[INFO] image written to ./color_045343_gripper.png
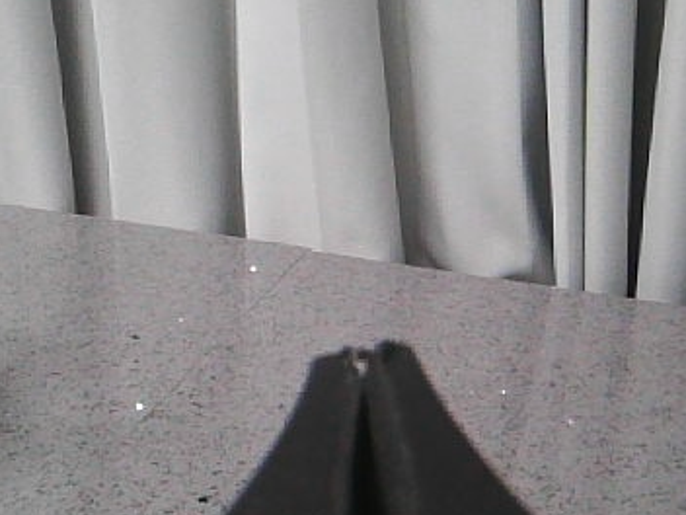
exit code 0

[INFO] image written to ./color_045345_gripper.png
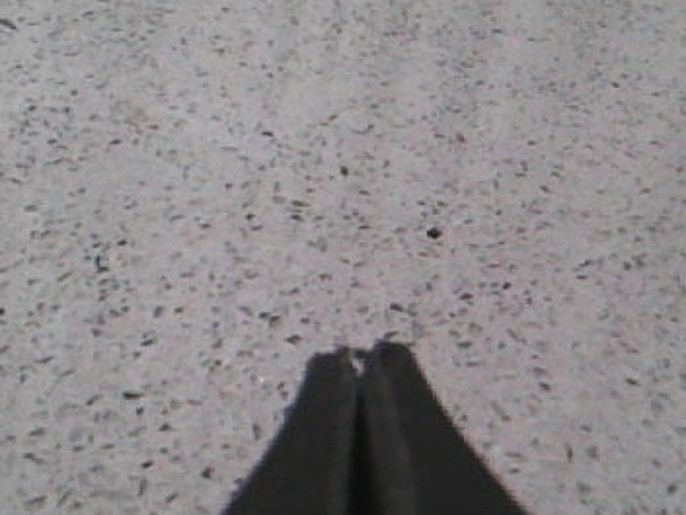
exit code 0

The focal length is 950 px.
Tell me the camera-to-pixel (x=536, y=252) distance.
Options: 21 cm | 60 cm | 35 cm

21 cm

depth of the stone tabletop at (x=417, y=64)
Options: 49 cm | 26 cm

26 cm

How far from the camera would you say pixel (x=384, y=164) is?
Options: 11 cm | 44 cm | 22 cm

22 cm

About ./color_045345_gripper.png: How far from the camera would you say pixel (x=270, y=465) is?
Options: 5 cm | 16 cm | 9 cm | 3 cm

9 cm

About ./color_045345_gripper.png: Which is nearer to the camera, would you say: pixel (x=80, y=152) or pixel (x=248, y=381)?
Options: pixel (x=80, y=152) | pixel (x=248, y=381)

pixel (x=248, y=381)

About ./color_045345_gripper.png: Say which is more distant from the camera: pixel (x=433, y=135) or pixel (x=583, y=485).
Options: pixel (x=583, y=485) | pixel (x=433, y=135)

pixel (x=433, y=135)

